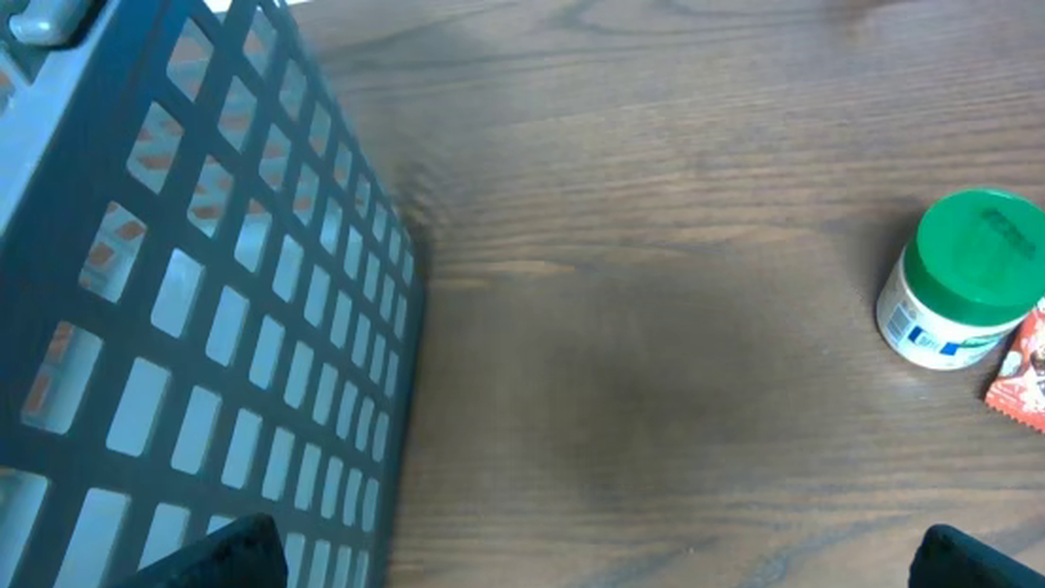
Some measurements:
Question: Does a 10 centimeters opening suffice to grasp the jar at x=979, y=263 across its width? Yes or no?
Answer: Yes

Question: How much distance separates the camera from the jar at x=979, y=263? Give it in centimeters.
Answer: 28.8 centimeters from the camera.

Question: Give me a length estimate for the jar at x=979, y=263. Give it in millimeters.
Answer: 100 millimeters end to end.

